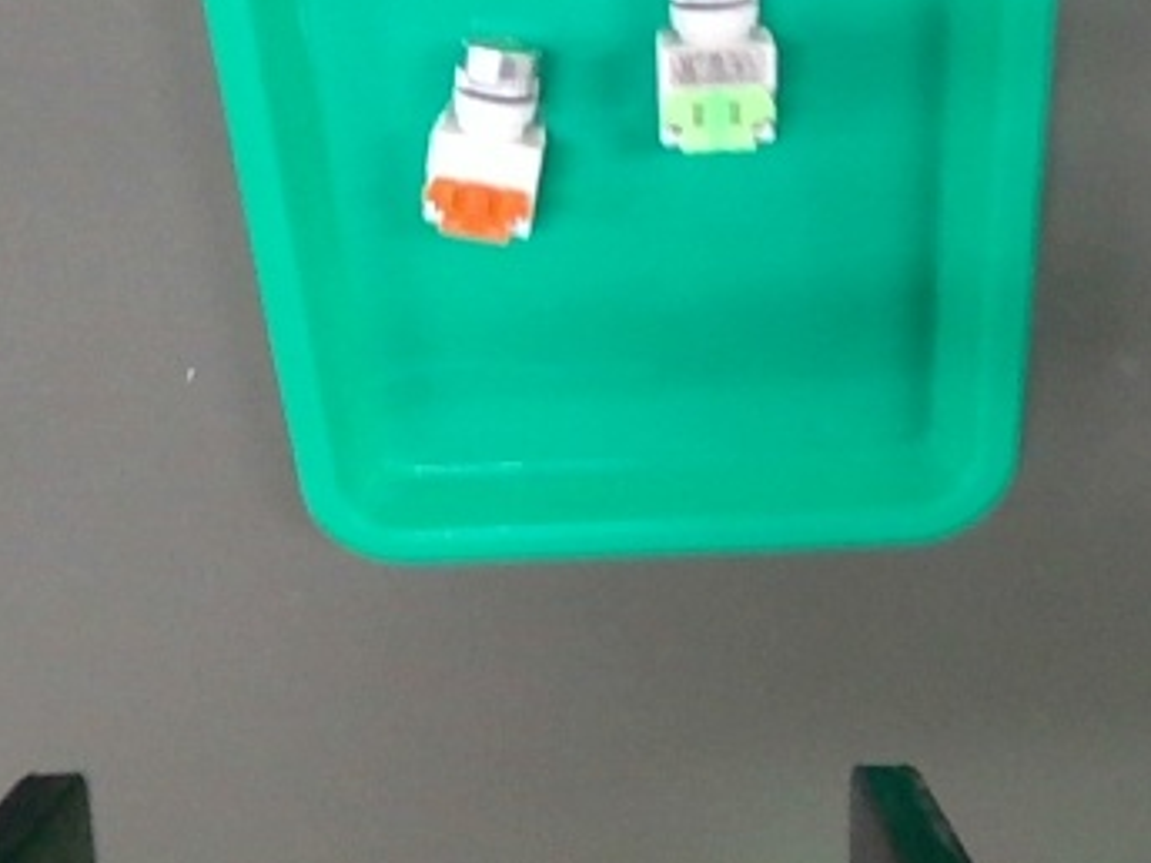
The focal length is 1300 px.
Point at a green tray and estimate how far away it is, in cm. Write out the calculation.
Pixel: (232, 51)
Edge pixels: (215, 55), (1052, 55)
Size in pixels = 1052 - 215 = 837 px
Real size: about 26.5 cm
Distance from the camera = focal length * real size / size in pixels = 1300 * 26.5 / 837 = 41.2 cm
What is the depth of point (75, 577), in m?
0.547
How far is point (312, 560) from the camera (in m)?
0.537
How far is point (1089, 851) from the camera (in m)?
0.585
